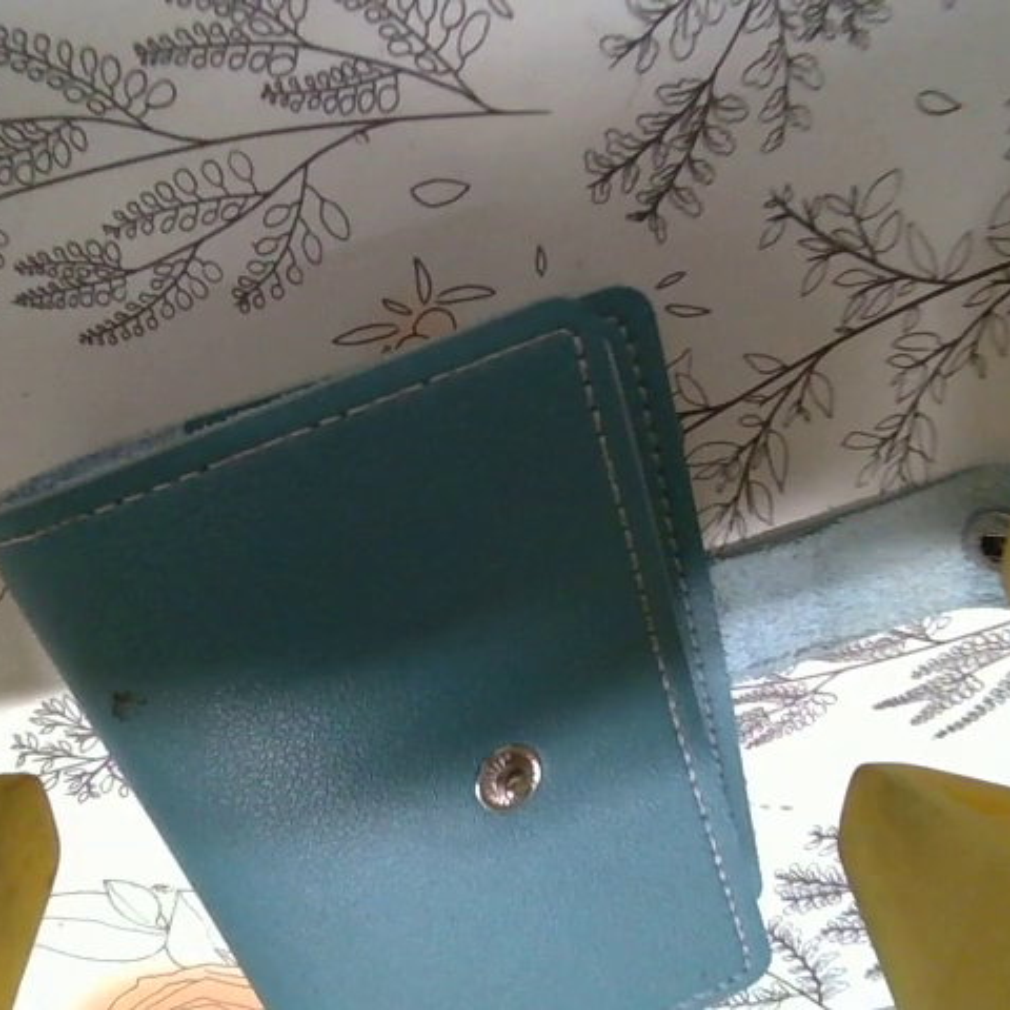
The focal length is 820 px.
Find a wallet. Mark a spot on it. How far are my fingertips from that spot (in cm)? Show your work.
Where the fingertips would meet: pixel (445, 806), depth ≈ 9.4 cm
Wallet: pixel (384, 625), depth ≈ 9.0 cm
Forward = object depth − fingertip depth = 9.0 − 9.4 = -0.4 cm
Right of the fingertips ≈ -0.7 cm
Down from the fingertips ≈ -2.1 cm
Total distance = √(forward² + right² + down²) = √((-0.4)² + (-0.7)² + (-2.1)²) = 2.2 cm
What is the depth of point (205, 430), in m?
0.082
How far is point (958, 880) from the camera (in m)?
0.073
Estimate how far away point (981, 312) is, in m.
0.108
